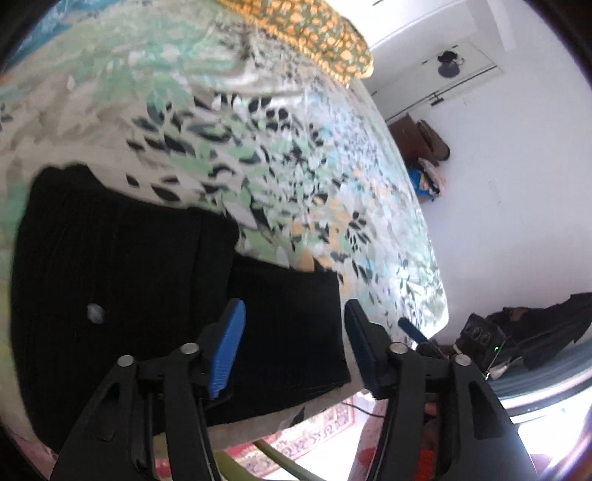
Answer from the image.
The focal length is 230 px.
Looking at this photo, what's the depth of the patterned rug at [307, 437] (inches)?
28.9 in
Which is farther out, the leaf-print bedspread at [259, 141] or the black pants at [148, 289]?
The leaf-print bedspread
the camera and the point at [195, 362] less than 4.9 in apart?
Yes
